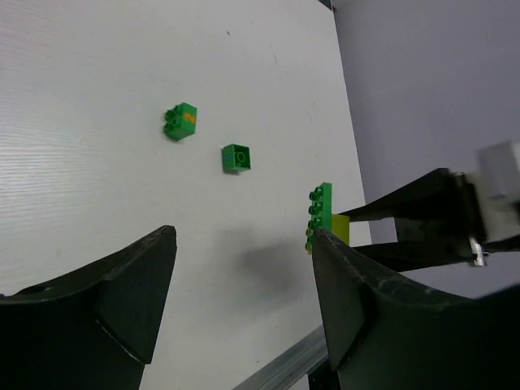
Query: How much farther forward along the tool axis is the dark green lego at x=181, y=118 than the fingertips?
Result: Roughly 207 mm
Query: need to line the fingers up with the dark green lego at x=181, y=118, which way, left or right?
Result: Left
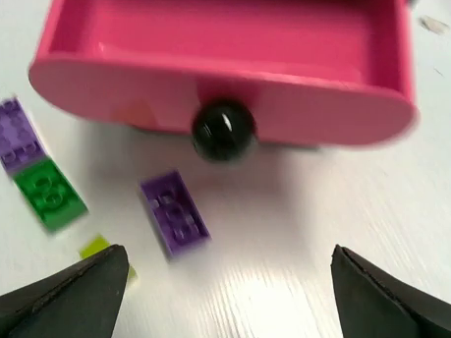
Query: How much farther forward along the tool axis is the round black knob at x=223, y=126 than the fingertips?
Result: Roughly 59 mm
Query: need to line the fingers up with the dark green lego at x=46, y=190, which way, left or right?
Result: Left
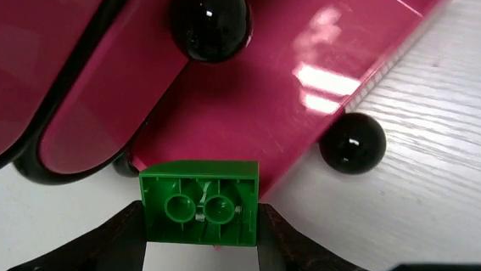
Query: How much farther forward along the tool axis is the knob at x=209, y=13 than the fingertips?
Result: Roughly 32 mm
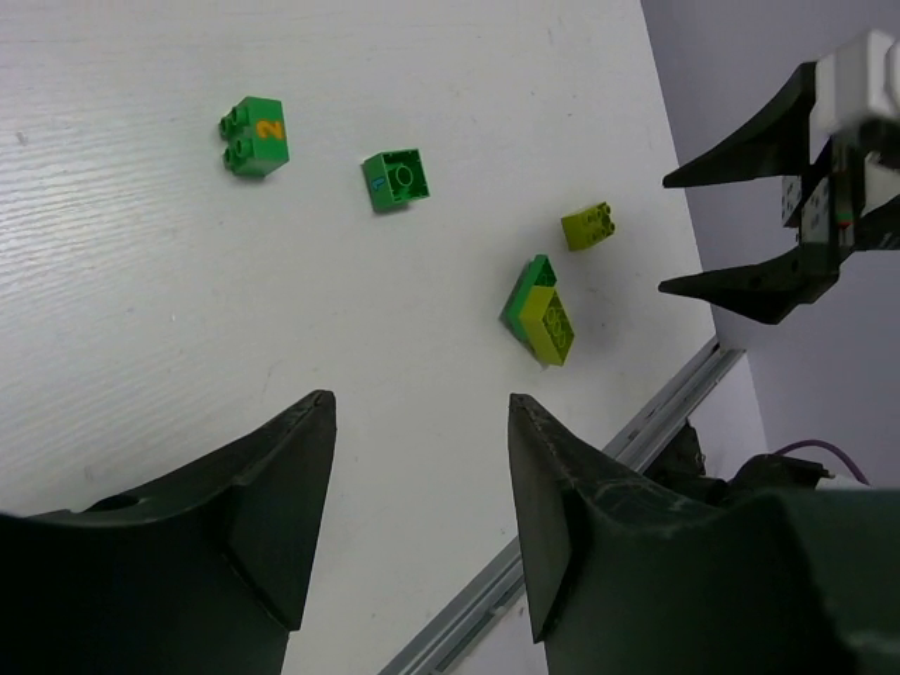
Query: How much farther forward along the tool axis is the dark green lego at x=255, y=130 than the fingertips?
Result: Roughly 176 mm
